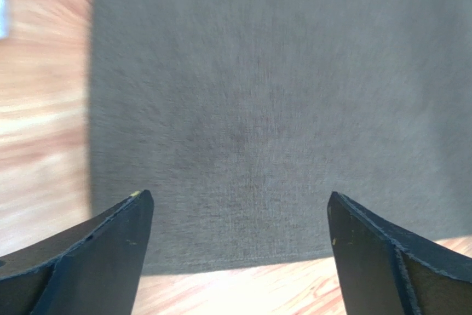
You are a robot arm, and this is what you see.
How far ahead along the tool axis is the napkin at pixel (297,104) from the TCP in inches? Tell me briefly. About 6.4 in.
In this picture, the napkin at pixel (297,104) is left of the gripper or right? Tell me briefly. Right, judging by the image.
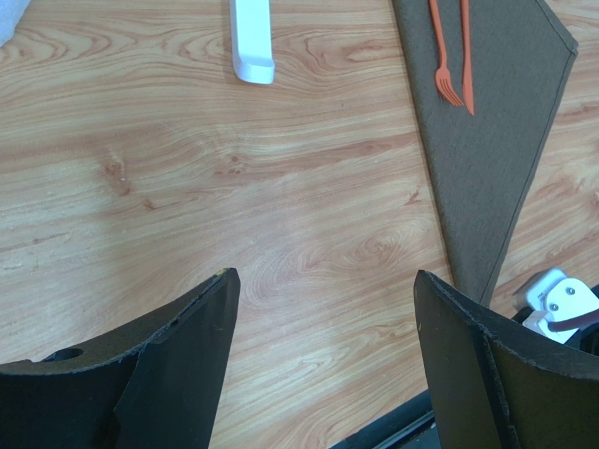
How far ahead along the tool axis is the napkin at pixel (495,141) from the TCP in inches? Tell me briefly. About 12.7 in.
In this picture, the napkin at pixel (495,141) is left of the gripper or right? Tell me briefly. Right, judging by the image.
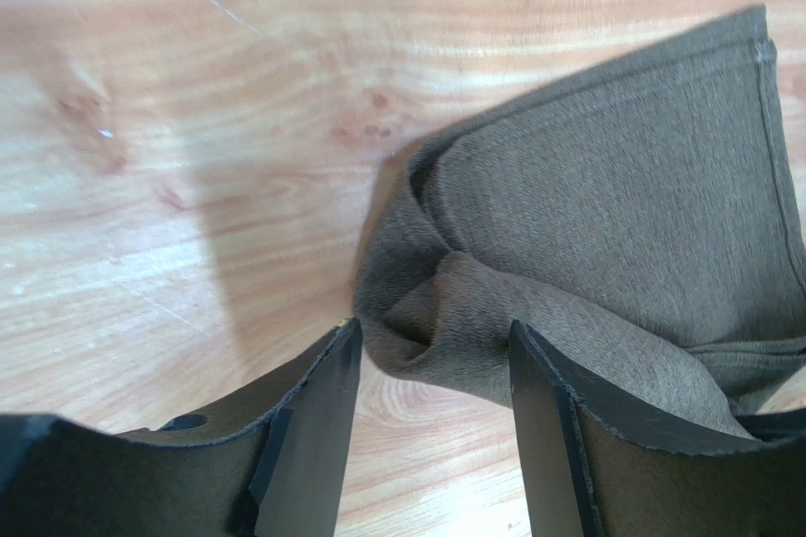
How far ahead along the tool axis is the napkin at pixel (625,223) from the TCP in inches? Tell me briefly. About 3.2 in.
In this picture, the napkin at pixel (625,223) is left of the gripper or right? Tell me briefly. Right, judging by the image.
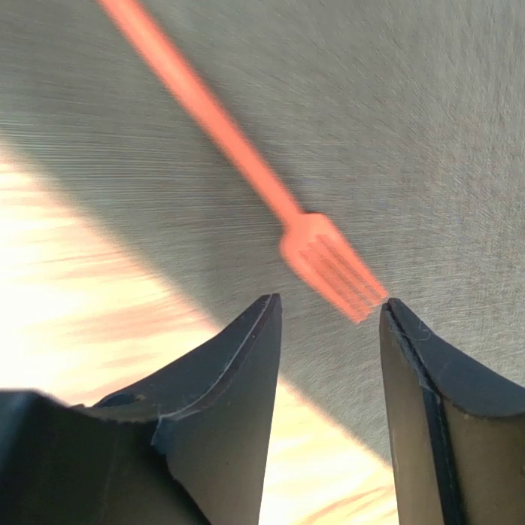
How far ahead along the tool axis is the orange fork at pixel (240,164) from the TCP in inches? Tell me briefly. About 2.4 in.
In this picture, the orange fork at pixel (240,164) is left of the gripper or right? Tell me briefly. Left, judging by the image.
